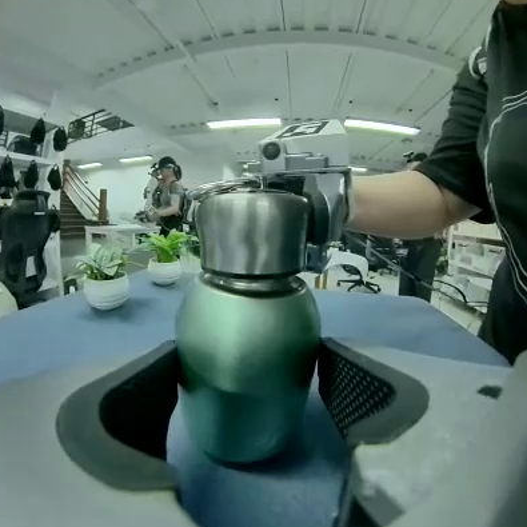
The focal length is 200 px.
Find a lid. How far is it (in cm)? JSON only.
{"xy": [250, 232], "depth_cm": 7.9}
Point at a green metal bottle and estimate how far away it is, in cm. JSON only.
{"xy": [250, 359], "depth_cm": 7.5}
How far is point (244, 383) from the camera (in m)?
0.075
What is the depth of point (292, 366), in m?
0.078
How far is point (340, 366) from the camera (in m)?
0.079
